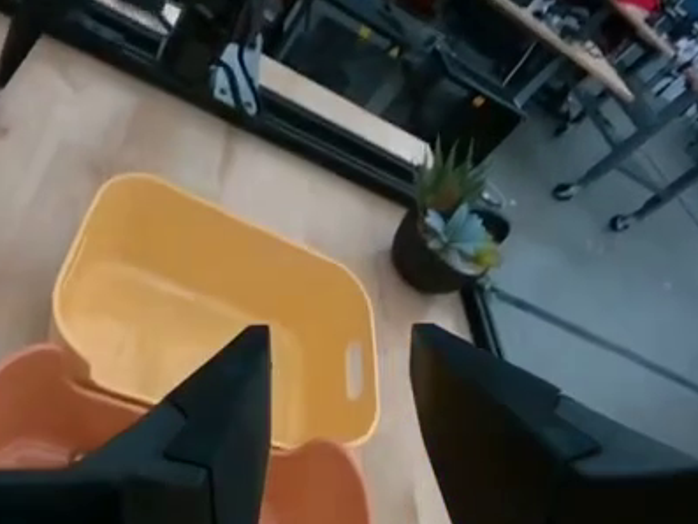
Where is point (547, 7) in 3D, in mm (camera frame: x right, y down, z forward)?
(911, -1181, 2720)

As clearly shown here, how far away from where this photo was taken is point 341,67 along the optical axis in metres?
2.304

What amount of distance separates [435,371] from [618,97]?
3351 mm

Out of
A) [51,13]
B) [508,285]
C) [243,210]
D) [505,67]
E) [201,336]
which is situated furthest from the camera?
[505,67]

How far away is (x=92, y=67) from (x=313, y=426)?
1.255 feet

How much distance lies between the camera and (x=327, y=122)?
66.8cm

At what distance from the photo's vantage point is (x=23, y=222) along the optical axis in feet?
1.195

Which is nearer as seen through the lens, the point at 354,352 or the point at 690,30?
the point at 354,352

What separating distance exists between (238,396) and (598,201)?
13.994 feet

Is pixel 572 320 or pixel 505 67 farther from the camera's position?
pixel 505 67

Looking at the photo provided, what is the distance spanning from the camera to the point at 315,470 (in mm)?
319

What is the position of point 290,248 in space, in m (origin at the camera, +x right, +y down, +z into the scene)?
(-0.042, -0.009, 0.398)

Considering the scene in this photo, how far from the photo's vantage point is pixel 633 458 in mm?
64

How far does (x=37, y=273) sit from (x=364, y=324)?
0.222 m

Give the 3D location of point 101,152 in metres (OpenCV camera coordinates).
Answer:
(-0.205, -0.091, 0.447)

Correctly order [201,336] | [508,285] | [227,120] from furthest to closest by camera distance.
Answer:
[508,285], [227,120], [201,336]

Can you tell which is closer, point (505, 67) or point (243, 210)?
point (243, 210)

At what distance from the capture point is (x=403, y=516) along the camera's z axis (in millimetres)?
415

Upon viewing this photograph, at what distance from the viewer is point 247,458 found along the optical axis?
0.081 m

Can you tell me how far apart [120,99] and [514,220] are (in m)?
2.699

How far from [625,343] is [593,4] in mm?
2126

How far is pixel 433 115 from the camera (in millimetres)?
2397

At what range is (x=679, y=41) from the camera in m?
3.271
